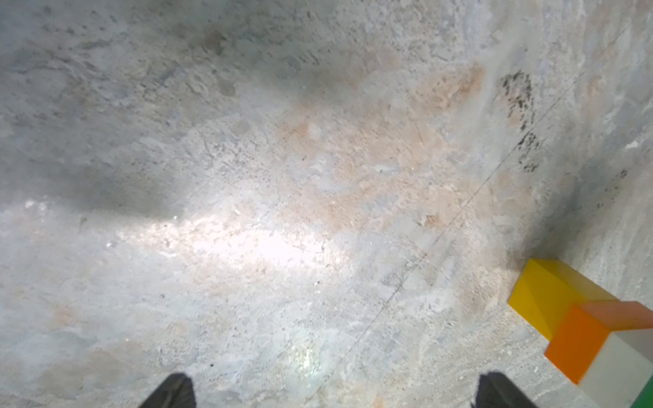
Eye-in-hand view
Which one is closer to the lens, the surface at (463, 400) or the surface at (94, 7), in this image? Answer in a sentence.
The surface at (94, 7) is closer.
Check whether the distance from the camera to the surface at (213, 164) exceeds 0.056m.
yes
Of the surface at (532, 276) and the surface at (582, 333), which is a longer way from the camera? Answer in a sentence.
The surface at (532, 276) is more distant.
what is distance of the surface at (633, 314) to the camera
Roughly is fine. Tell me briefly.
0.19m or so.
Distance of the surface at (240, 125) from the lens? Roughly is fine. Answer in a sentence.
Its depth is about 0.12m.
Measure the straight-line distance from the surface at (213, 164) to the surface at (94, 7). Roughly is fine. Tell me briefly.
Roughly 0.05m in a straight line.
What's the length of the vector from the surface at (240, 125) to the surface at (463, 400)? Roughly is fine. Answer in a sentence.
They're about 0.24m apart.
